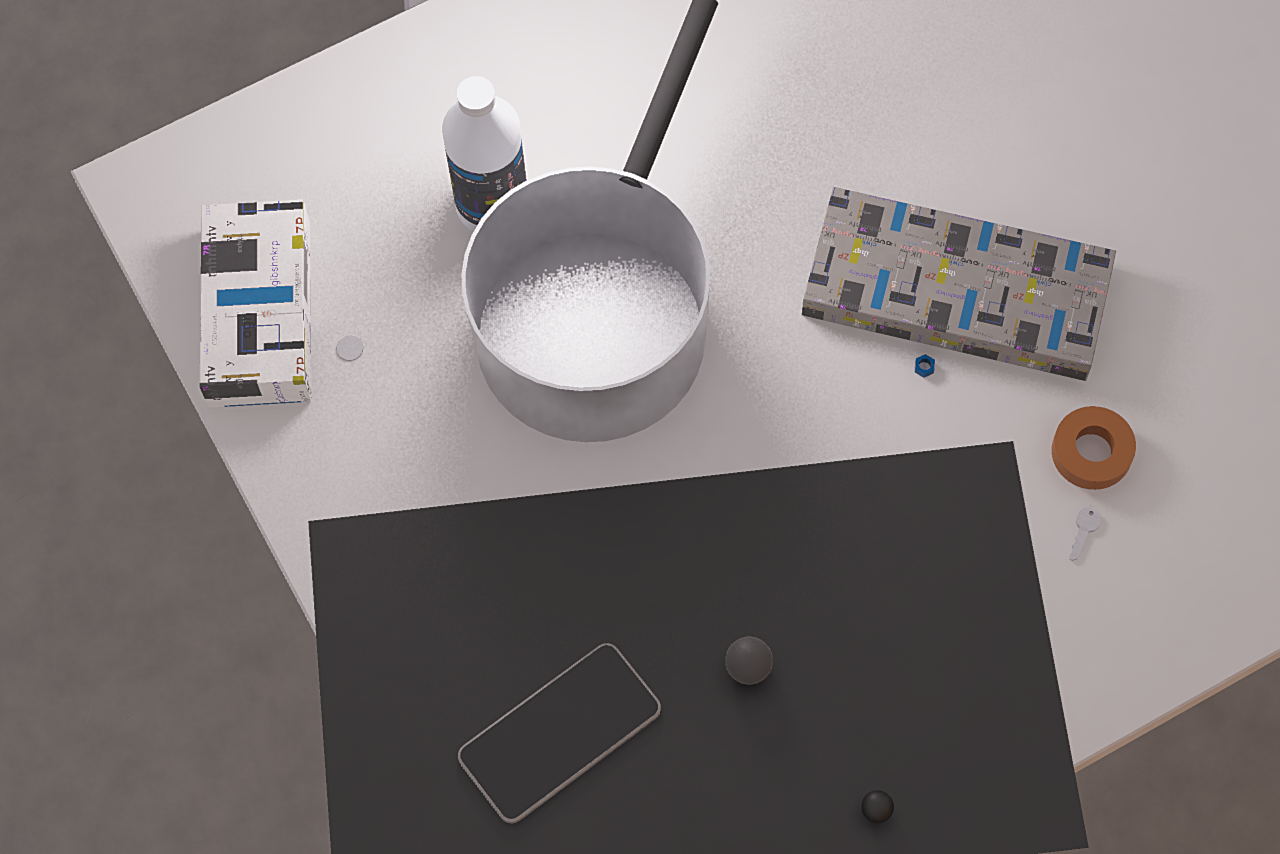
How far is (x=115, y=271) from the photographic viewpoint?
3.20 m

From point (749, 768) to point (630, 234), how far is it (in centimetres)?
47.3

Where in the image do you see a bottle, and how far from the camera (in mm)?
[482,149], 2045 mm

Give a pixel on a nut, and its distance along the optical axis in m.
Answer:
(926, 360), 2.117 m

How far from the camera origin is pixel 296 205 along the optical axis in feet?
7.01

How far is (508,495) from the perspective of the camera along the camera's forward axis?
6.832 feet

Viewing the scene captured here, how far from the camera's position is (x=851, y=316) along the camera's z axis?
6.942ft

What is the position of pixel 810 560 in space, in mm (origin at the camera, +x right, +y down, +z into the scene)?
(139, 109, 2056)

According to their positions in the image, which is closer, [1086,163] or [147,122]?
[1086,163]

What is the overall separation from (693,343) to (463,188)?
0.24 m

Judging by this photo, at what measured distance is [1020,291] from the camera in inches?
83.06

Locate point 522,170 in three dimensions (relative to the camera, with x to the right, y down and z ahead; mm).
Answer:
(-98, -215, 2114)

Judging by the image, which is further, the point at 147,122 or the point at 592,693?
the point at 147,122

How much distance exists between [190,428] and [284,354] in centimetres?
106.7

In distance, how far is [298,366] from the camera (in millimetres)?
2081

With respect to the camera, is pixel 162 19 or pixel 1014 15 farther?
pixel 162 19

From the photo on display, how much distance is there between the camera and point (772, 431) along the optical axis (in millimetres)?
2100

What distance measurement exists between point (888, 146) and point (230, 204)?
1.867 feet

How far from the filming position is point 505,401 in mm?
2093
